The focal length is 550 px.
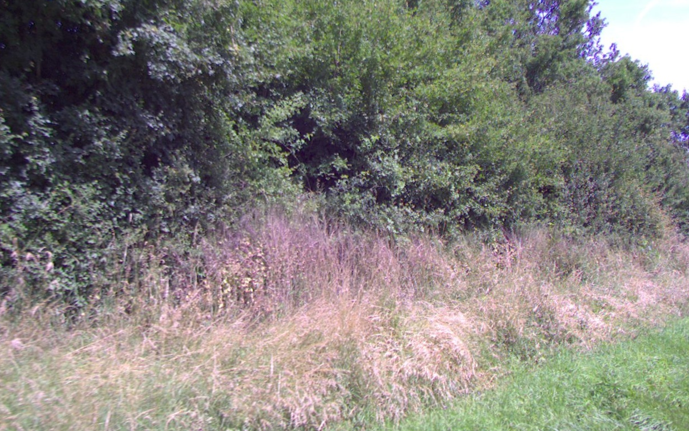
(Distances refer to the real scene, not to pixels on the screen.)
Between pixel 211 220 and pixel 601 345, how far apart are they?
5835 mm

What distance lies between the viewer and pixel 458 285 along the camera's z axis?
33.2 ft

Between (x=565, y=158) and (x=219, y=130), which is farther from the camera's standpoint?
(x=565, y=158)

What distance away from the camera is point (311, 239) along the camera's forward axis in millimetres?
8759

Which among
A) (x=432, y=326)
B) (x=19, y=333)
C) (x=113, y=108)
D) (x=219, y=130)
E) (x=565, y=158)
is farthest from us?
(x=565, y=158)

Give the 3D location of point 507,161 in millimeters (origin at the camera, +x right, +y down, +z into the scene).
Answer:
(3825, -1217, 13506)

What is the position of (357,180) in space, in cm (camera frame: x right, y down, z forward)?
(19, -55, 910)

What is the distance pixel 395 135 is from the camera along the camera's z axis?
10.3 metres

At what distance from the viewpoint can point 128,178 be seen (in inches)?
263

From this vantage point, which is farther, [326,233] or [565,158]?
[565,158]

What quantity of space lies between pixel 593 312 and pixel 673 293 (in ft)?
15.1

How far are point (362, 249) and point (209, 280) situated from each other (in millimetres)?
3105

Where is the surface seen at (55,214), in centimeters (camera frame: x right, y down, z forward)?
(-310, -1, 570)

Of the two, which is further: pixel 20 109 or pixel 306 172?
pixel 306 172

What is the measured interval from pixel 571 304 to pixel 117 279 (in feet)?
25.1

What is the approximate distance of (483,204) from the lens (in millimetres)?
11966

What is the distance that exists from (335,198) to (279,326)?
2982 millimetres

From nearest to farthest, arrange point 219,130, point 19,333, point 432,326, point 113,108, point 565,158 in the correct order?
1. point 19,333
2. point 113,108
3. point 432,326
4. point 219,130
5. point 565,158

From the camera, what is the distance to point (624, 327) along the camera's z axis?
32.0ft

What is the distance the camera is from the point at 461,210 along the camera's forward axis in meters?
11.4

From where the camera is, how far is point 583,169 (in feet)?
55.2

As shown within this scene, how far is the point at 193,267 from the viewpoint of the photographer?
7015mm

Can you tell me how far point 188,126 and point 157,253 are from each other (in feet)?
5.62
